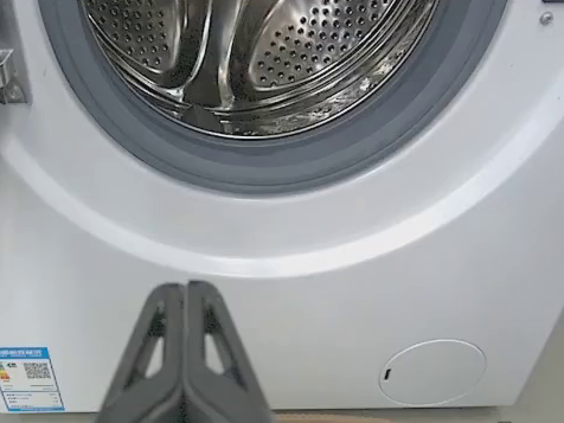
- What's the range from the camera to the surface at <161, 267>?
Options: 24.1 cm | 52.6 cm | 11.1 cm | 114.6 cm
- 52.6 cm
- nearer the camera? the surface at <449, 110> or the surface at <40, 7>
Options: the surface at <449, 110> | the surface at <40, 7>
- the surface at <40, 7>
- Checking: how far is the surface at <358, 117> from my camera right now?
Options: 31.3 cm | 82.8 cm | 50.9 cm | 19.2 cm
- 50.9 cm
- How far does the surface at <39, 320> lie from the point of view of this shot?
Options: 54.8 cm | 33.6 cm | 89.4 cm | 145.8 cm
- 54.8 cm
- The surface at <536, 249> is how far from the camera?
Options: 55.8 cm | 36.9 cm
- 55.8 cm
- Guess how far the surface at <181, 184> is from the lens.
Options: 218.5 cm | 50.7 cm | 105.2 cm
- 50.7 cm
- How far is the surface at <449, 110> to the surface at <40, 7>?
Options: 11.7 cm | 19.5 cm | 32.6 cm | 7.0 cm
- 32.6 cm
